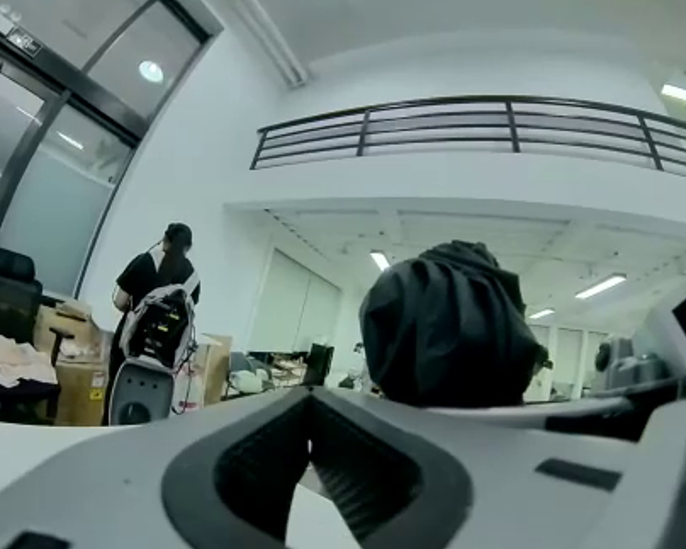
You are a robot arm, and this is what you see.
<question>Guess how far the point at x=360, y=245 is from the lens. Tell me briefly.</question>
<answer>Around 4.17 m.</answer>
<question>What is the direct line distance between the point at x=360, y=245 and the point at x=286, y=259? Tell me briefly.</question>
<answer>Roughly 1.36 m in a straight line.</answer>
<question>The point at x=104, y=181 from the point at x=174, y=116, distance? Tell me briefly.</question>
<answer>Straight line: 1.01 m.</answer>
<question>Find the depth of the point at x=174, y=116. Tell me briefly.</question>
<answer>Approximately 2.10 m.</answer>
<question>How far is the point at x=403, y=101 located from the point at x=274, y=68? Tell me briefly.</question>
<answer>Just about 2.24 m.</answer>
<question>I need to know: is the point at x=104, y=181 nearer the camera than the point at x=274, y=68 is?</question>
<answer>yes</answer>
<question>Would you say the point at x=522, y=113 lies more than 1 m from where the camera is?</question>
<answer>yes</answer>
